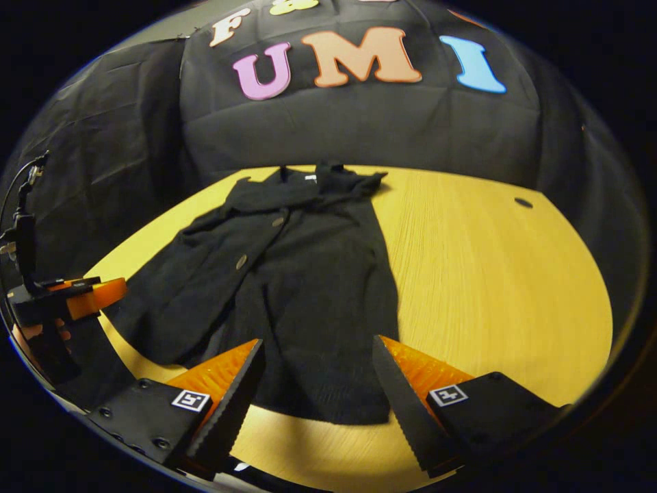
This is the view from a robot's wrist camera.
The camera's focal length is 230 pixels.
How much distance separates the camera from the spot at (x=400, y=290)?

8.9 inches.

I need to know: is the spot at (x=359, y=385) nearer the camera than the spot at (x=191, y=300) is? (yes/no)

Yes.

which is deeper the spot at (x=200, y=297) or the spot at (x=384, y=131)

The spot at (x=384, y=131).

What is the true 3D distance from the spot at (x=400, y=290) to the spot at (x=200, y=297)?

8.8 inches.

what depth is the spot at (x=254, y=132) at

29.3 inches.

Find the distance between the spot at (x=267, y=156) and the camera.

31.4 inches.

